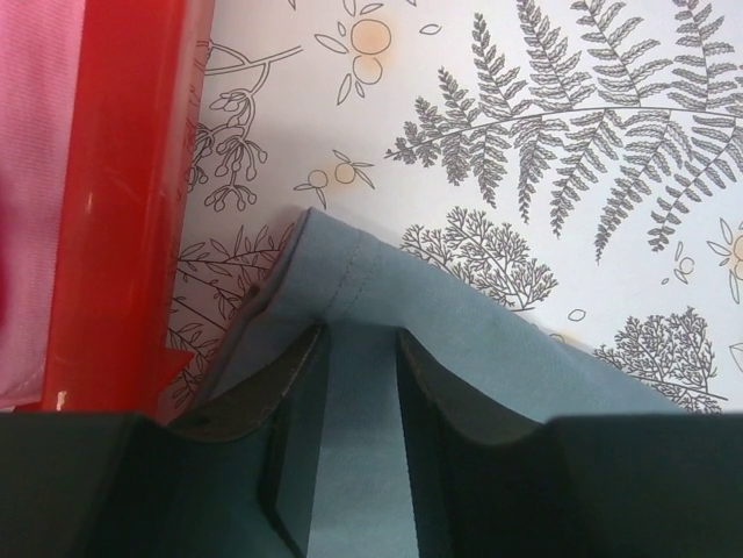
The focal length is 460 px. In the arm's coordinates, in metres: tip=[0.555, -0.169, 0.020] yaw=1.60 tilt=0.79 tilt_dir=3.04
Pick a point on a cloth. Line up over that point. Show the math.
Cloth: at (339, 278)
Going straight down, the gripper lands at: (358, 338)
Error right in the image ≈ -0.006 m
Error up in the image ≈ 0.020 m
Image right, in the arm's axes = (cos(yaw), sin(yaw)) = (cos(1.60), sin(1.60)) = (-0.029, 1.000)
Image up, in the arm's axes = (-sin(yaw), cos(yaw)) = (-1.000, -0.029)
Move = error right * image right + error up * image up = -0.006 * (-0.029, 1.000) + 0.020 * (-1.000, -0.029) = (-0.020, -0.007) m
Target = tip + move = (0.555, -0.169) + (-0.020, -0.007) = (0.535, -0.176) m
Distance to move = sqrt((-0.020)^2 + (-0.007)^2) = 0.021 m
Lined up before the move (within 0.02 m)? 0.021 >= 0.02, so no
